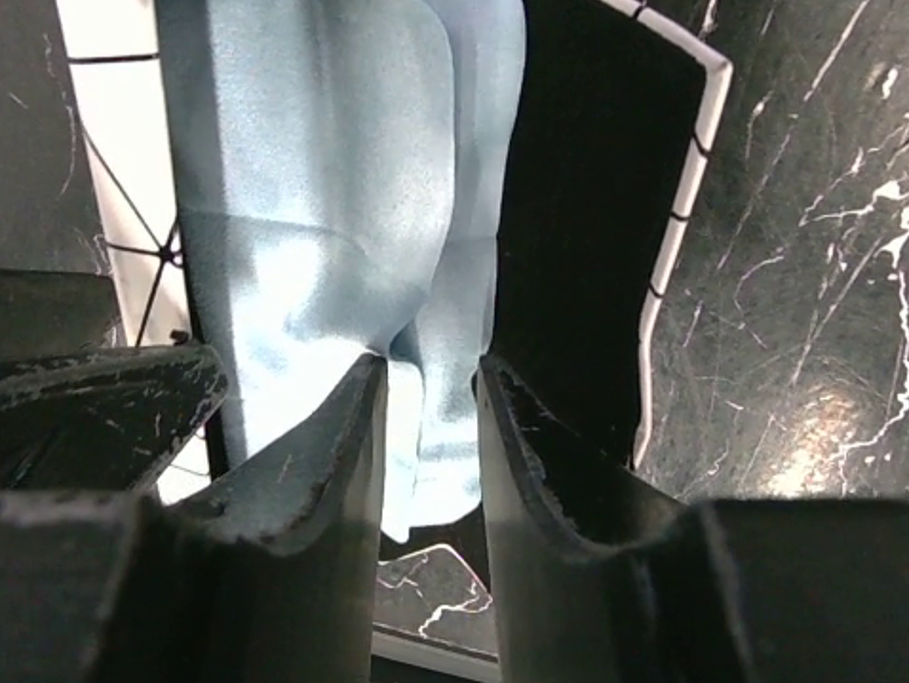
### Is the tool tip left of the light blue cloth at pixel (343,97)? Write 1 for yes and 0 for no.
0

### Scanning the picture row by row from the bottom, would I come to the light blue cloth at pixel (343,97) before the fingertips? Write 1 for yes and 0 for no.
0

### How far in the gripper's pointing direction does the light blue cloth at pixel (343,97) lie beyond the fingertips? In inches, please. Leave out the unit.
0.9

